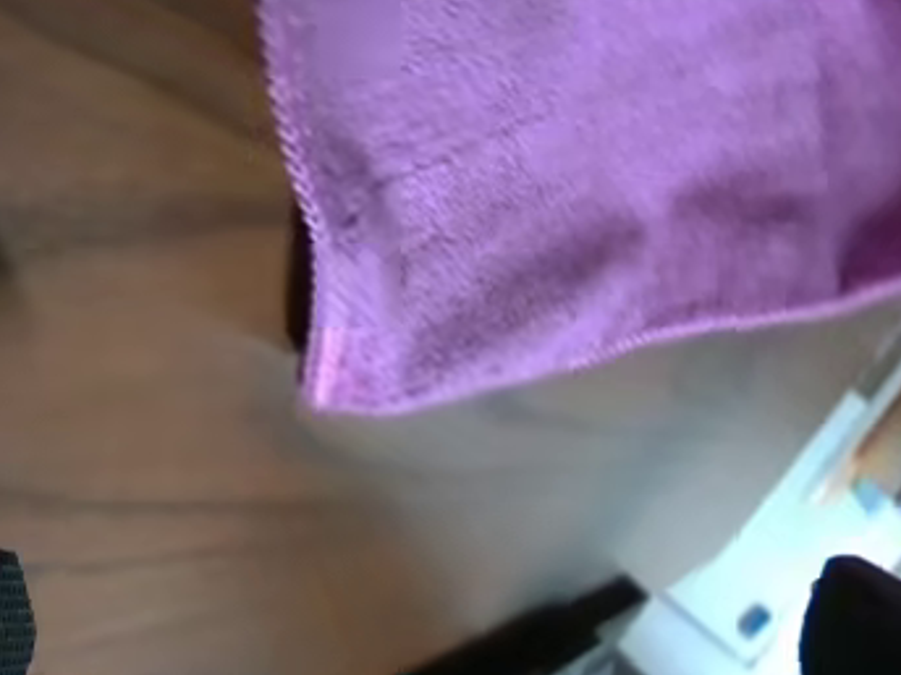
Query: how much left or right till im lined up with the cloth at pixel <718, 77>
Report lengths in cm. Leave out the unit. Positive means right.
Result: +7.0
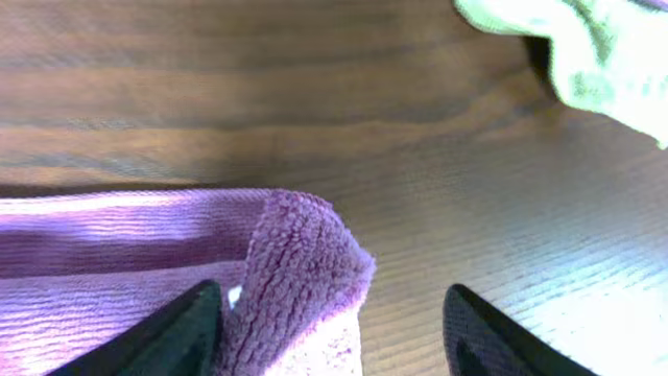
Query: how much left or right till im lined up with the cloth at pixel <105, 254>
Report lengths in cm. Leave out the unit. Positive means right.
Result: -8.6
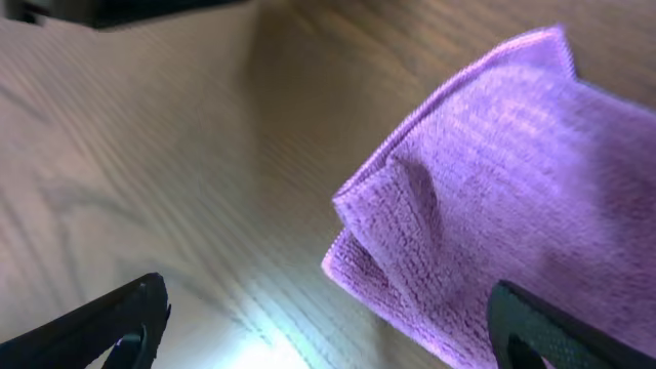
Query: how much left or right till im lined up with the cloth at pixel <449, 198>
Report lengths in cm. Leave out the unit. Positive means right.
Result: +6.5
